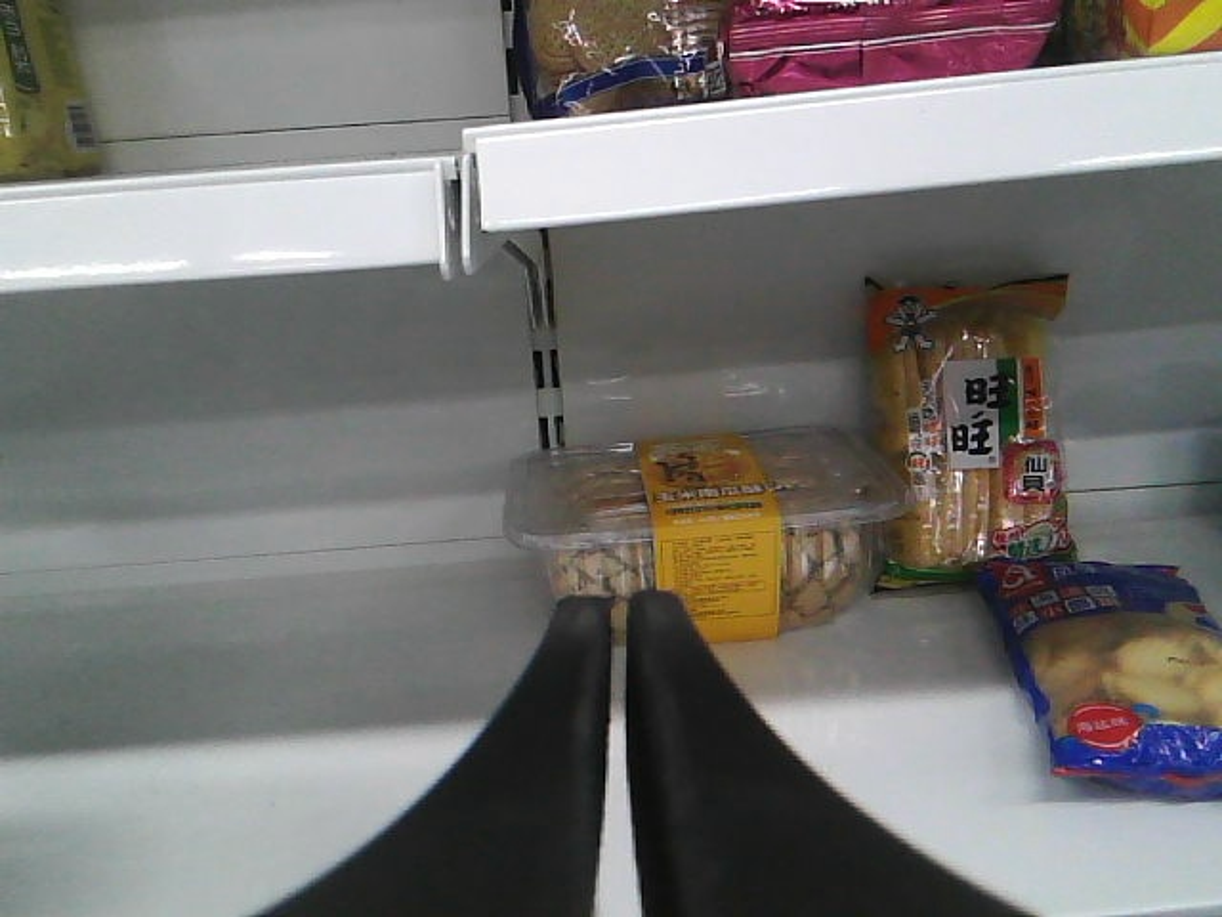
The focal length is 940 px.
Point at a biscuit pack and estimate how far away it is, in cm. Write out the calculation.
Pixel: (707, 537)
Endpoints: (535, 550), (881, 525)
Apparent size = sqrt((881 - 535)**2 + (550 - 525)**2) = 347 px
Real size ~ 20.8 cm
Depth = focal length * real size / apparent size = 940 * 20.8 / 347 = 56.3 cm
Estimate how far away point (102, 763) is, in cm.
51.8
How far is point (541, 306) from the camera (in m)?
0.666
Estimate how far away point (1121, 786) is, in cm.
43.3
